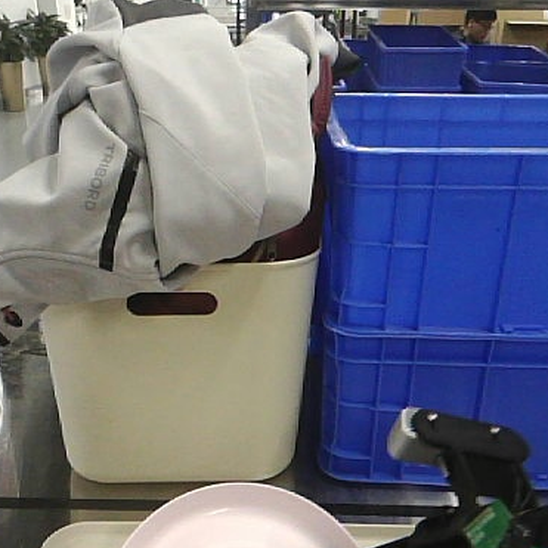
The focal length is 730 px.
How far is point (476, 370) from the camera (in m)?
0.651
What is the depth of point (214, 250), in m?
0.526
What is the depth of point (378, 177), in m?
0.584
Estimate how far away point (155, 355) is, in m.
0.638
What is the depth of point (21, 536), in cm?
65.0
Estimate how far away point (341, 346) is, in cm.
65.2
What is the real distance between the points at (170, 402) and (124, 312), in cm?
9.6
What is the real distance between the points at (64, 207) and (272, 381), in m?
0.254
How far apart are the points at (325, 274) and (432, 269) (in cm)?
9.3
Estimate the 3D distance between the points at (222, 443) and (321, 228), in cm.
21.7
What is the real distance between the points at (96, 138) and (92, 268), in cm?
8.8
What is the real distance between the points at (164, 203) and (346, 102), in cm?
45.0
